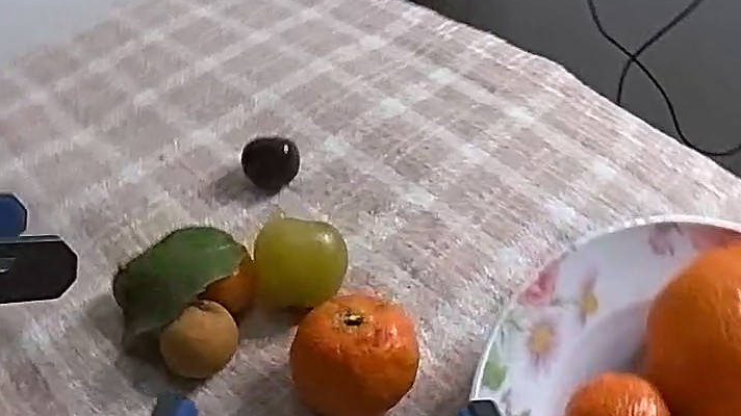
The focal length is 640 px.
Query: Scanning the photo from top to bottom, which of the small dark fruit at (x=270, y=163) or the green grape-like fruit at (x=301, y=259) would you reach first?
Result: the small dark fruit
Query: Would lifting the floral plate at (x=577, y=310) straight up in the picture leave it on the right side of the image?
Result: yes
